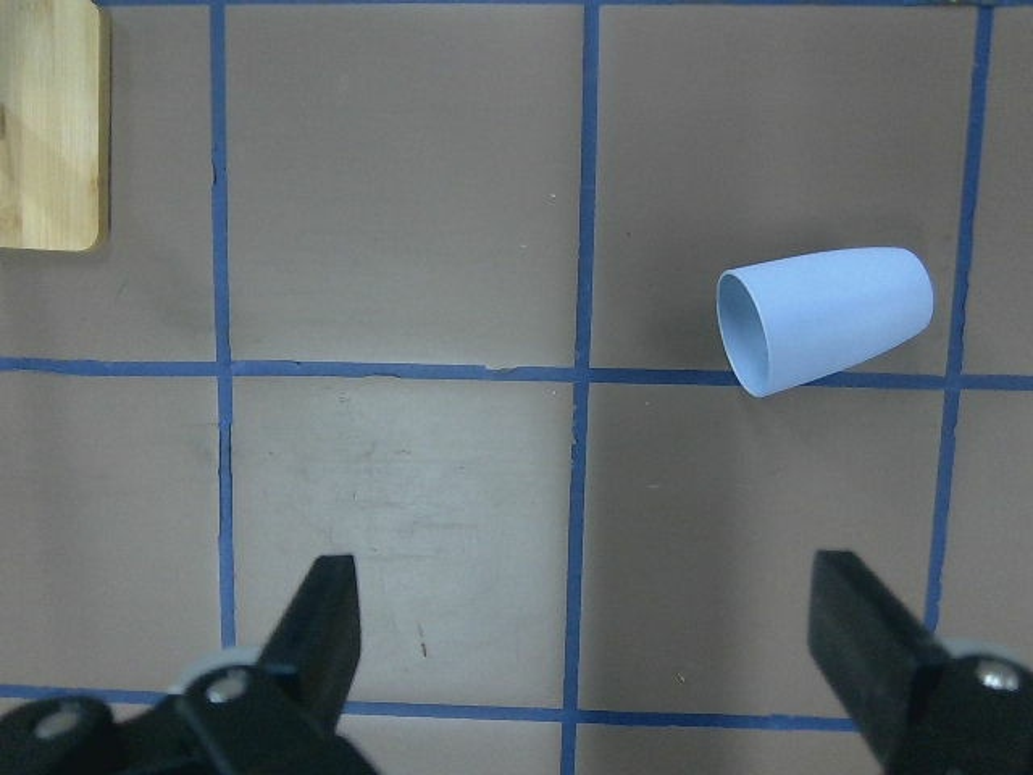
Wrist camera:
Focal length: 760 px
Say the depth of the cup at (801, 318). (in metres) around 0.414 m
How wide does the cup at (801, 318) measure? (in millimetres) around 69 mm
